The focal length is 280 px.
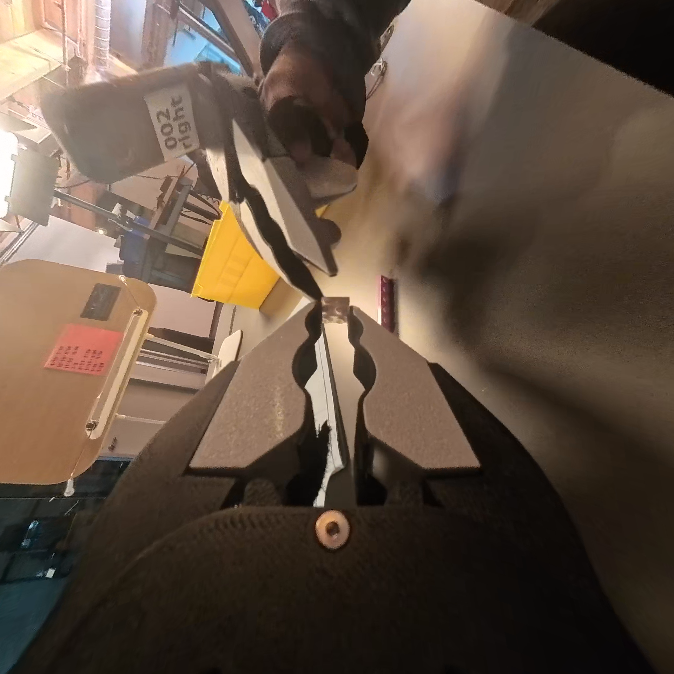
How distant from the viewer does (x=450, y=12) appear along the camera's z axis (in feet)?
0.790

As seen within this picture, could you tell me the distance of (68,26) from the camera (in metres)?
3.983

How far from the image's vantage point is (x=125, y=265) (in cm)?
221.7

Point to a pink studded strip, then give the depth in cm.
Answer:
[386, 302], 19.1 cm

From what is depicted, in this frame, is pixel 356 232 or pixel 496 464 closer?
pixel 496 464

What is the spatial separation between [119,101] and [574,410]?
265 millimetres

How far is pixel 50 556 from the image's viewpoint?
356.3 cm

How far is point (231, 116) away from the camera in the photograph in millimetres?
157

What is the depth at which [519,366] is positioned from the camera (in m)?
0.115

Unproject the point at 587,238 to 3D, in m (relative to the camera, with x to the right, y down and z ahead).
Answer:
(0.096, -0.038, 0.108)

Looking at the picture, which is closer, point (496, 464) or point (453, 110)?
point (496, 464)

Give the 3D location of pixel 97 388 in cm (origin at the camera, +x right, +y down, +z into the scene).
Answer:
(-37.4, 8.0, 44.2)

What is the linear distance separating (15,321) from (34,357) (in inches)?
2.70

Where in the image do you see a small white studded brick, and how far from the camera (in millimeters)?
(335, 310), 144 millimeters

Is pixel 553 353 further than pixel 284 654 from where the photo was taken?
Yes

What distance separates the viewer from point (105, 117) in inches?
6.23

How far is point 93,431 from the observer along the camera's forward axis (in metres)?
0.407

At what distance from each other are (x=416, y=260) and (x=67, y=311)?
22.76 inches

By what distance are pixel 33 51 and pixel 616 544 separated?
266.39 inches
